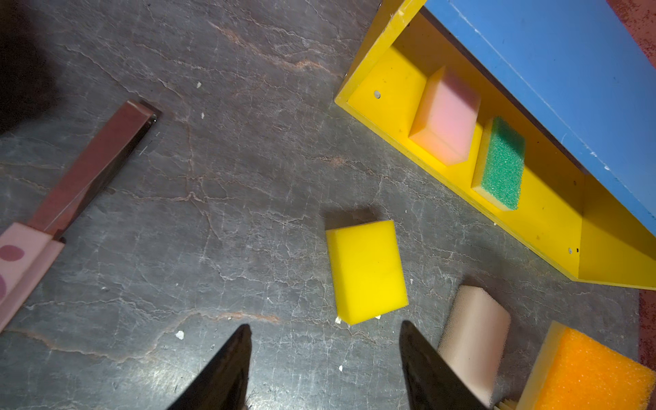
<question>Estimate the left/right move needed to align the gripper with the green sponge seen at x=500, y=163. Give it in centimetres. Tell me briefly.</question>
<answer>Estimate: 25 cm to the right.</answer>
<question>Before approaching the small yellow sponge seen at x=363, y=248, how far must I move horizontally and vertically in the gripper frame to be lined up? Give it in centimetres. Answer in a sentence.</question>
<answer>Move the gripper 4 cm to the right and 5 cm down.</answer>
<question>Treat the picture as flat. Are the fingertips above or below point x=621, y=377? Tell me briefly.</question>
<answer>In the picture, the fingertips are above point x=621, y=377.</answer>
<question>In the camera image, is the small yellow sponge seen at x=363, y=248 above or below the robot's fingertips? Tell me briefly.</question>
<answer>In the camera image, the small yellow sponge seen at x=363, y=248 is above the robot's fingertips.</answer>
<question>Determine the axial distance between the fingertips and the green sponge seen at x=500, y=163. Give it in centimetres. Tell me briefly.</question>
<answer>Approx. 25 cm.</answer>
